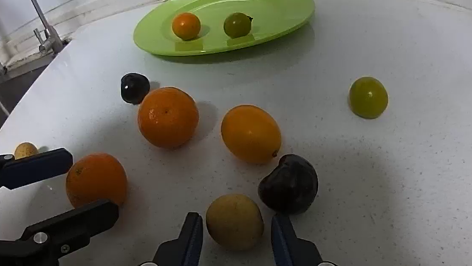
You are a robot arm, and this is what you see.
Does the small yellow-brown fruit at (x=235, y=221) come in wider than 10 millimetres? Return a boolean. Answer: True
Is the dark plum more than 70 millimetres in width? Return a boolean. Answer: False
